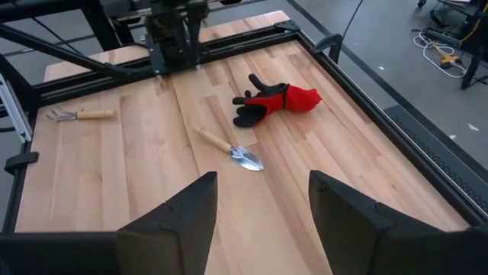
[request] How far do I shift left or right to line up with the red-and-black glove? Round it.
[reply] Right by 7 cm.
